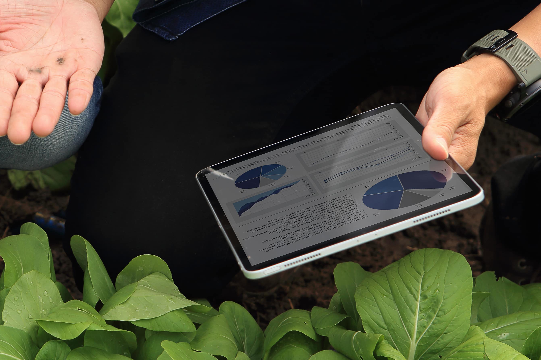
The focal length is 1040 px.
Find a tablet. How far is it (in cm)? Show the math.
Location: (331, 191)
Endpoints: (216, 217), (458, 164)
Size in the image = sqrt((458 - 216)^2 + (217 - 164)^2) = 248 px
Actual size: about 22.4 cm
Depth = focal length * actual size / size in the image = 1040 * 22.4 / 248 = 93.9 cm
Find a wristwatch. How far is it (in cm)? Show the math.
Location: (521, 68)
Endpoints: (493, 32), (533, 102)
Size in the image = sqrt((533 - 493)^2 + (102 - 32)^2) = 81 px
Actual size: about 7.4 cm
Depth = focal length * actual size / size in the image = 1040 * 7.4 / 81 = 95.0 cm
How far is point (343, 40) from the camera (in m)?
1.094
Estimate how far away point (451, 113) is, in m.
0.903
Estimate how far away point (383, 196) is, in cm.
92.2
